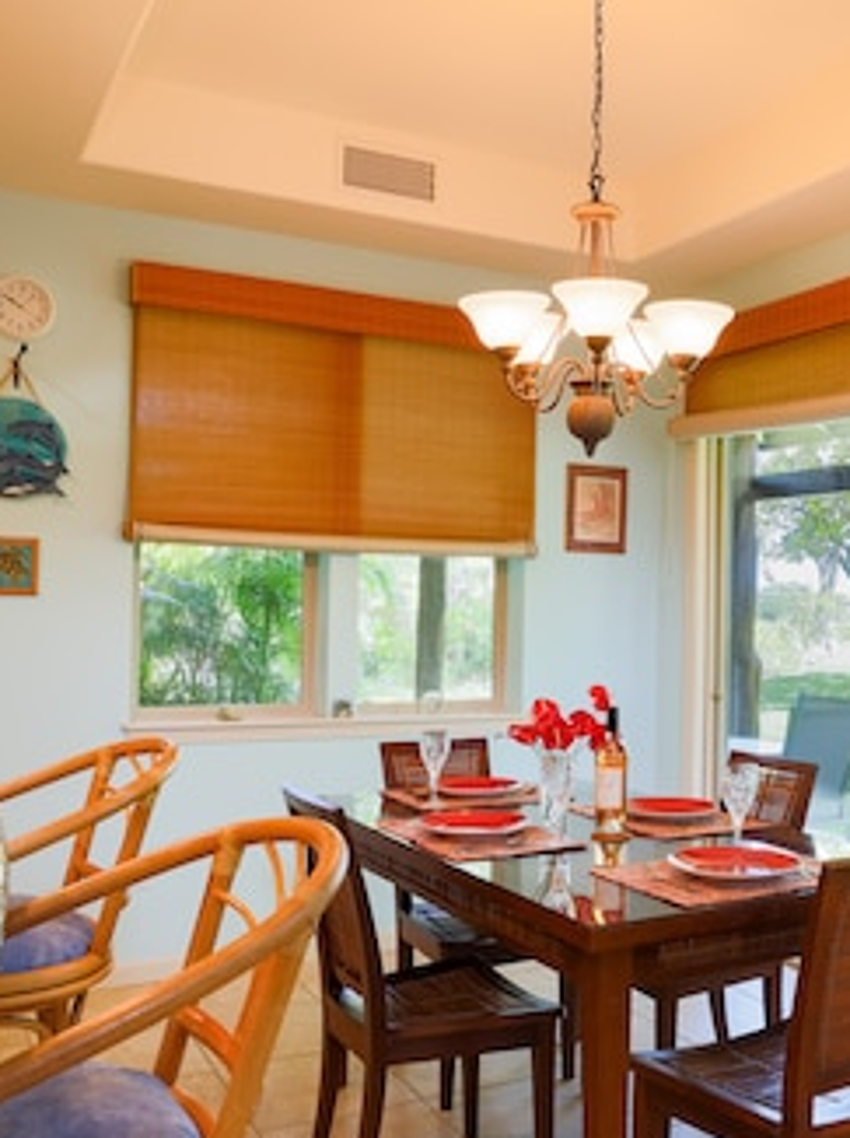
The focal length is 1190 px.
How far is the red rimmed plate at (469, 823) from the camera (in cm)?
271.1
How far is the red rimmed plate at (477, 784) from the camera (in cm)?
315.6
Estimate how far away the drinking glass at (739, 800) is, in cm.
267.0
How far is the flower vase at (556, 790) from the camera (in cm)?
283.8
